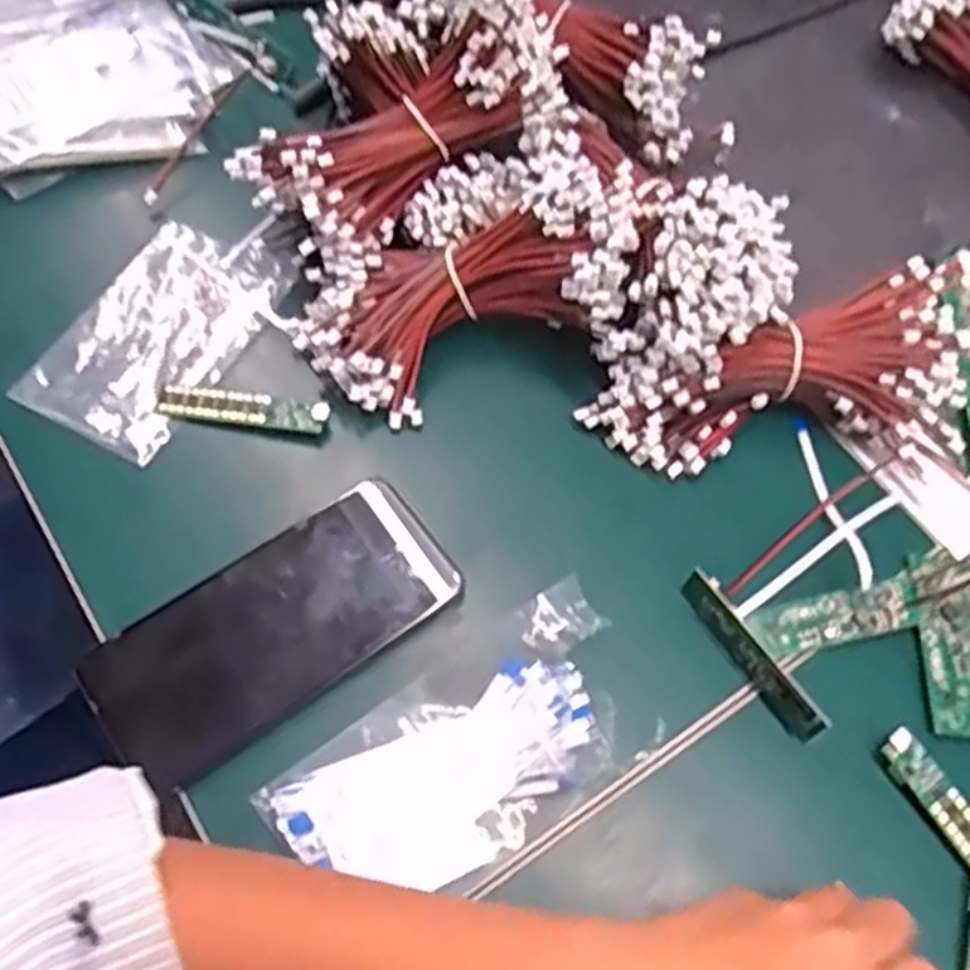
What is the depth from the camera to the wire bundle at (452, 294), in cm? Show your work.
Opposite edges: (294, 343), (620, 155)
True span across the view ~ 18.6 cm
Span in the image = sqrt((620 - 294)**2 + (343 - 155)**2) = 376 px
Focal length ~ 920 px
Depth = focal length * true span / span in the image = 920 * 18.6 / 376 = 45.5 cm
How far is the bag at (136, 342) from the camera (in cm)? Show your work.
Opposite edges: (272, 217), (72, 430)
True span across the view ~ 15.1 cm
Span in the image = sqrt((272 - 72)**2 + (430 - 217)**2) = 292 px
Depth = focal length * true span / span in the image = 920 * 15.1 / 292 = 47.6 cm
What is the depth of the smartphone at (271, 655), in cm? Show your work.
Opposite edges: (110, 739), (426, 528)
True span across the view ~ 16.4 cm
Span in the image = sqrt((426 - 110)**2 + (739 - 528)**2) = 380 px
Depth = focal length * true span / span in the image = 920 * 16.4 / 380 = 39.7 cm
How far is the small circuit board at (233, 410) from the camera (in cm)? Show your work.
Opposite edges: (158, 398), (328, 420)
True span across the view ~ 8.4 cm
Span in the image = sqrt((328 - 158)**2 + (420 - 398)**2) = 171 px
Depth = focal length * true span / span in the image = 920 * 8.4 / 171 = 45.2 cm
